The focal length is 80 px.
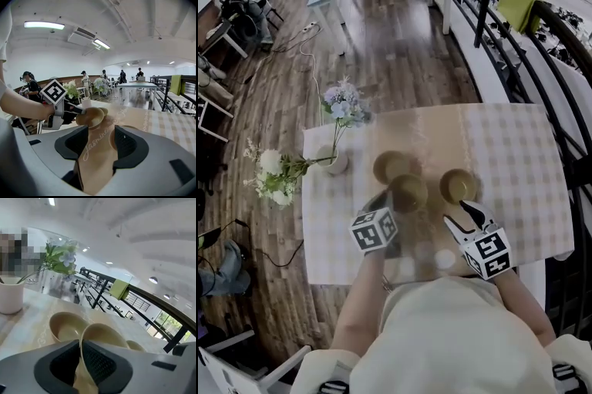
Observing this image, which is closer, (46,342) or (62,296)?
(46,342)

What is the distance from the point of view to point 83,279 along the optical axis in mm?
1722

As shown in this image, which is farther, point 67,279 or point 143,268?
point 143,268

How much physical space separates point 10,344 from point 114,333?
21.7 cm

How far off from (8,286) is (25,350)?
15.0cm

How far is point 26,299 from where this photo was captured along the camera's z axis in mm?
211

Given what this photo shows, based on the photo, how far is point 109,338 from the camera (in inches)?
5.88

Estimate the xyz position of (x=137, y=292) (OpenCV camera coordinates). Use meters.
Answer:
(0.479, -0.048, 0.944)

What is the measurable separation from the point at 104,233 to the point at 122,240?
0.906 m

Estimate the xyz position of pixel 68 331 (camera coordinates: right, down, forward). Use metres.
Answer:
(-0.081, 0.103, 0.196)

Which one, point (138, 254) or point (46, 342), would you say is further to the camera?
point (138, 254)

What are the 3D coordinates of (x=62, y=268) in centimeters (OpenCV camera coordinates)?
(-9.4, -8.0, 20.0)

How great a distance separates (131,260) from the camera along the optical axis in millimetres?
3955

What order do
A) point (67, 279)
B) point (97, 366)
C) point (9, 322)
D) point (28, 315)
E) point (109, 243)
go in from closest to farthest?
point (97, 366) < point (9, 322) < point (28, 315) < point (67, 279) < point (109, 243)

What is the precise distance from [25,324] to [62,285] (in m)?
2.998

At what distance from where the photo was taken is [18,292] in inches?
5.35

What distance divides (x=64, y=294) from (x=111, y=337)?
87.54 inches

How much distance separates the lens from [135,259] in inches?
154.81

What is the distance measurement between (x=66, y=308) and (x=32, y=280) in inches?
99.39

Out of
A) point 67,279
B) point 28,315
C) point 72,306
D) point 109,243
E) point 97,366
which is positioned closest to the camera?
point 97,366

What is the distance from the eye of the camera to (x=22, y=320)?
13.5cm

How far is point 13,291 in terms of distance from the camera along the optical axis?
11.9 centimetres

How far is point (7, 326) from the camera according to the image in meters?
0.096
